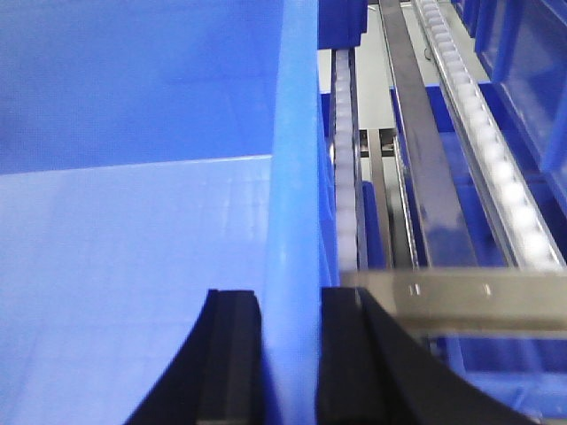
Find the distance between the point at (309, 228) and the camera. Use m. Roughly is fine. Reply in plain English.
The camera is separated from the point at (309, 228) by 0.11m.
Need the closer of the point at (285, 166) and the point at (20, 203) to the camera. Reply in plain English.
The point at (285, 166) and the point at (20, 203) differ in depth, and the closer of them is the point at (285, 166).
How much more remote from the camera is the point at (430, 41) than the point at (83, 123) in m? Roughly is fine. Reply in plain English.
The camera's distance to the point at (430, 41) is greater than its distance to the point at (83, 123) by 0.39m.
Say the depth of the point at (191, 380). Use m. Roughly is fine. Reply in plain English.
Judging by eye, the point at (191, 380) is 0.08m from the camera.
